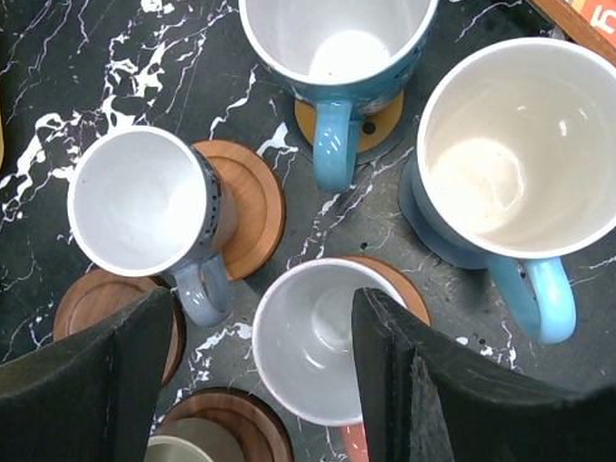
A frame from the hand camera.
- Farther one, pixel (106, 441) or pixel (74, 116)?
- Pixel (74, 116)
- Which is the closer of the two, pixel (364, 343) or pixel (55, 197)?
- Pixel (364, 343)
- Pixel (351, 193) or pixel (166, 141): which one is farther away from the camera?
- Pixel (351, 193)
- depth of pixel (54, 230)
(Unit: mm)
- 328 mm
